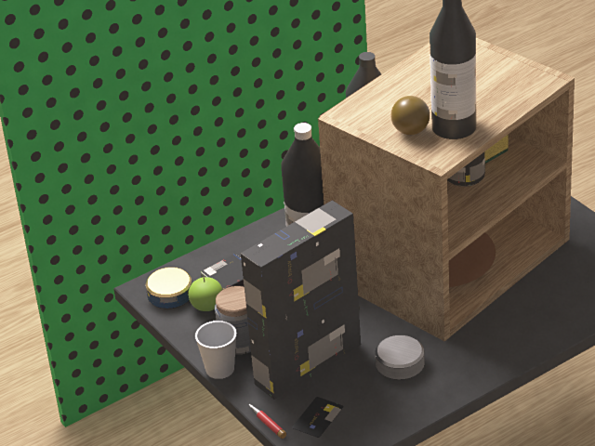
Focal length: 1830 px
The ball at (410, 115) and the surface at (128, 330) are 4ft apart.
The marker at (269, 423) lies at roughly 10ft from the camera.
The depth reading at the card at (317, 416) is 10ft.
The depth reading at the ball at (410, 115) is 10ft.
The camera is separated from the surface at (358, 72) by 11ft.
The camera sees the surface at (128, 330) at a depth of 13ft.
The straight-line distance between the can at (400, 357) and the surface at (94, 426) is 4ft.
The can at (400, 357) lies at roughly 10ft from the camera.
